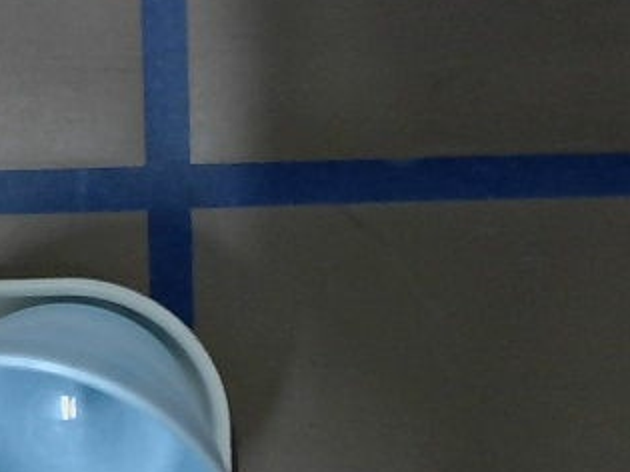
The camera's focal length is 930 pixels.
Say the depth of point [5, 457]. No need to be exact. Answer in a sentence.
Answer: The camera is 21 cm from point [5, 457].
Find the distance between point [141, 325] and the camera. No need to be exact. Tell me briefly.
Answer: 20 cm.
Would point [531, 247] be more than 29 cm from the camera in this shot? Answer yes or no.
Answer: No
How far away does point [501, 273] sit from the point where this was shot? No need to be exact. Answer in a sentence.
Answer: Its depth is about 22 cm.
